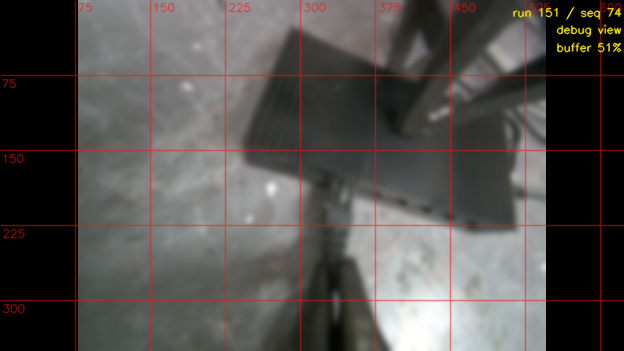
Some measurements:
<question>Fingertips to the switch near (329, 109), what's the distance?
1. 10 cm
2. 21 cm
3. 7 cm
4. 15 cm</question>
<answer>3. 7 cm</answer>
